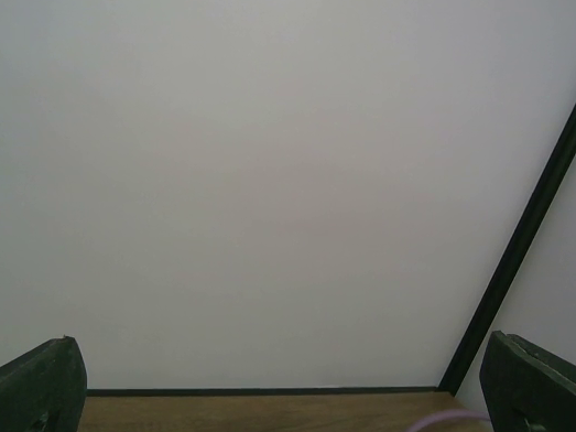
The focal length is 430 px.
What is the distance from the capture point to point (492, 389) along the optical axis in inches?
3.63

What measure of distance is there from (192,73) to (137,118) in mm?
87

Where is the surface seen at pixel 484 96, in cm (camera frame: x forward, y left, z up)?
(74.5, -34.0, 20.8)

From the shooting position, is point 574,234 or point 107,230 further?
point 574,234

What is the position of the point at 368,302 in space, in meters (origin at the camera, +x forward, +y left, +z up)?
(0.806, -0.148, -0.160)

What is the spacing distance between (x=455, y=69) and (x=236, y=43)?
0.376m

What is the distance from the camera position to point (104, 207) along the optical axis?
1.769 ft

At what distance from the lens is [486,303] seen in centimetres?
94.8

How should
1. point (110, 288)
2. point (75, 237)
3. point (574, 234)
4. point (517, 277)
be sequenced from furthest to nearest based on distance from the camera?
point (517, 277), point (574, 234), point (110, 288), point (75, 237)

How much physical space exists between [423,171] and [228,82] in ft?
1.249

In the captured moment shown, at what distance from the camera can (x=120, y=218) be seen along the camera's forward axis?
21.79 inches

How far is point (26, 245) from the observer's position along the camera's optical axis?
0.516 m

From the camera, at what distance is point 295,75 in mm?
584

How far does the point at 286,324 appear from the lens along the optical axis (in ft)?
2.428

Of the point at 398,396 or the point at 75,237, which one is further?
the point at 398,396

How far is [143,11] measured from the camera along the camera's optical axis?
0.477m

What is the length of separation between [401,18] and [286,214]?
0.333 metres

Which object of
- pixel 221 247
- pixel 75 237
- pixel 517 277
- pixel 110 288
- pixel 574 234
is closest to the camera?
pixel 75 237

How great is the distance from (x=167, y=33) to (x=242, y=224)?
0.274m

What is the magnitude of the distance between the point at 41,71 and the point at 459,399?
1.015 metres

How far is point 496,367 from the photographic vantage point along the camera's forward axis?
9.1 cm

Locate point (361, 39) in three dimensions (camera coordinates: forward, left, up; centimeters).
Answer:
(60.7, -10.5, 25.1)

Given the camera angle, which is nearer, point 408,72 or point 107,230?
point 107,230
